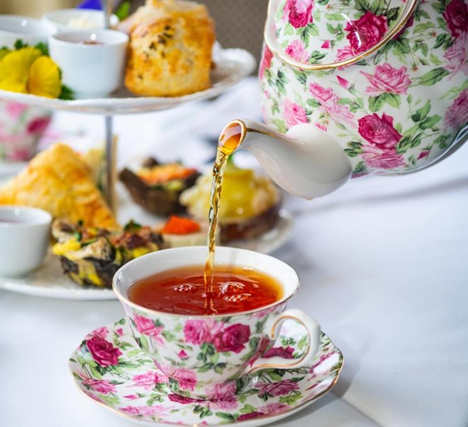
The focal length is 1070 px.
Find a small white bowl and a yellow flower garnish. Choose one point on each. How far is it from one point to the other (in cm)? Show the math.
Small white bowl: at (90, 60), depth ≈ 70.8 cm
Yellow flower garnish: at (44, 78), depth ≈ 71.1 cm
Offset across the image ≈ 3.3 cm
Depth offset = 71.1 - 70.8 = 0.3 cm
Straight-line distance = √(offset across the image² + depth offset²) = √(3.3² + 0.3²) = 3.3 cm
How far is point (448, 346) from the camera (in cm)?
64.1
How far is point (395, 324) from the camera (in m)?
0.67
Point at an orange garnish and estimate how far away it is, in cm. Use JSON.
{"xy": [165, 173], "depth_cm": 87.8}
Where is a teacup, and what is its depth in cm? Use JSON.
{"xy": [212, 337], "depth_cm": 54.8}
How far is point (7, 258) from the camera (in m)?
0.70
